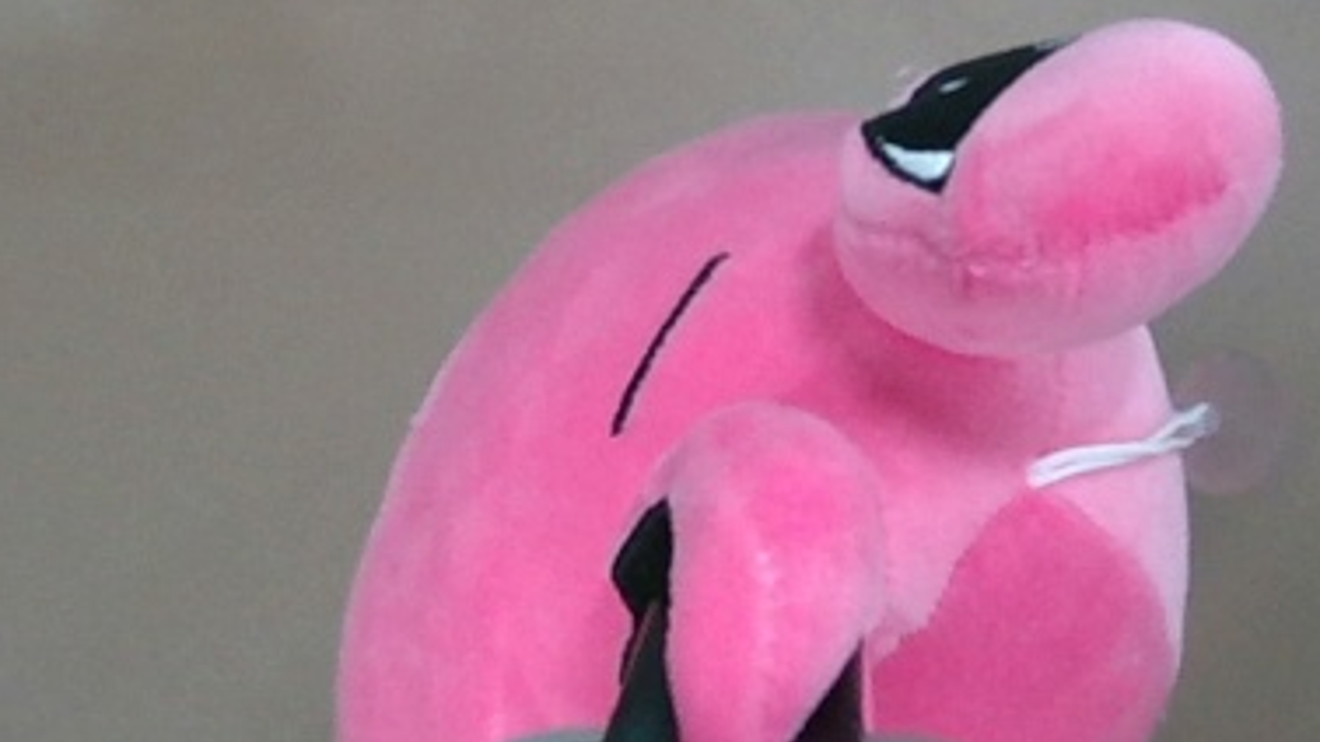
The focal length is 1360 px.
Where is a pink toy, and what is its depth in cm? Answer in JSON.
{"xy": [824, 334], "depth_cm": 23.1}
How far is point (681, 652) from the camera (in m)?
0.160
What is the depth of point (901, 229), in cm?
21.2
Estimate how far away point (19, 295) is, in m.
0.519
